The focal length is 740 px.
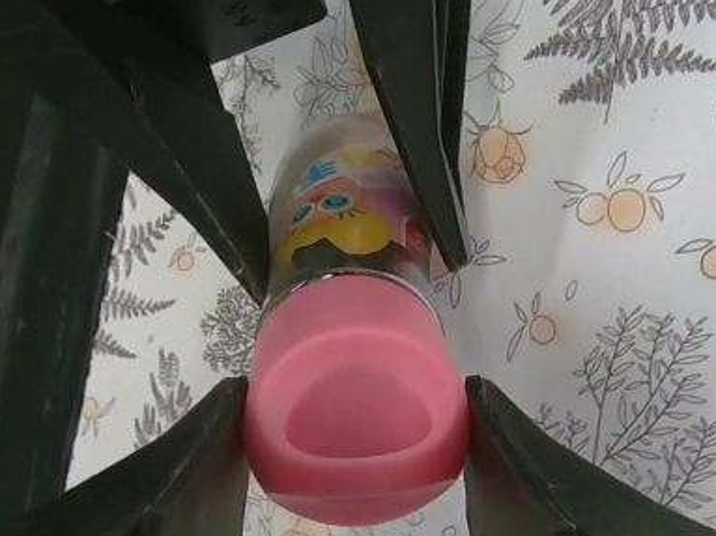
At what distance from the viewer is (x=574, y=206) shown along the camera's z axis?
0.732 ft

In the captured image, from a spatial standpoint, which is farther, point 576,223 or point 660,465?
point 576,223

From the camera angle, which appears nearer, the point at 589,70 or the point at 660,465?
the point at 660,465

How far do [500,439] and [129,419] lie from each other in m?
0.212

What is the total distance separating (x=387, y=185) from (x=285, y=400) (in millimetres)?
81

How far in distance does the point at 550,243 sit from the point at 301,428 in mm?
125

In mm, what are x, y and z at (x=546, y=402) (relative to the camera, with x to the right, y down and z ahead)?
(56, 40, 217)

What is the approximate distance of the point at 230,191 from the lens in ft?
0.648

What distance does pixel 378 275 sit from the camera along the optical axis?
0.153 metres

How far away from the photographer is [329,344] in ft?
0.417

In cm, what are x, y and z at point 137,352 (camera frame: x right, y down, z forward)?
(-8.7, 3.3, 28.9)

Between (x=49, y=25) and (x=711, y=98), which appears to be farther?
(x=711, y=98)

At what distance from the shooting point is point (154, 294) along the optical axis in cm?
29.0

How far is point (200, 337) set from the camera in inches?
10.89

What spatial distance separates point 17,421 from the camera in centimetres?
31.3

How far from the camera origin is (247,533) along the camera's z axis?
25.4 cm

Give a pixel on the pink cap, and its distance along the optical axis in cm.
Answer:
[352,415], 12.7 cm

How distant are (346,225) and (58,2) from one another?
0.246 ft
